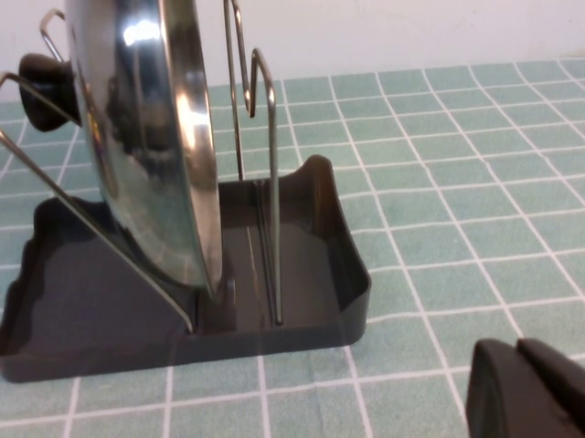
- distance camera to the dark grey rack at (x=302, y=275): 38 centimeters
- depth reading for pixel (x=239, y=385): 31 centimeters
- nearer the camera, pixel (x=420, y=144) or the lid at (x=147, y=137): the lid at (x=147, y=137)
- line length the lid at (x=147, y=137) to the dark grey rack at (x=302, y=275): 19 centimeters
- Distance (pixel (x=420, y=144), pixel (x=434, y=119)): 5 centimeters
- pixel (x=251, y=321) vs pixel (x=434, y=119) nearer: pixel (x=251, y=321)
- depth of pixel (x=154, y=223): 24 centimeters
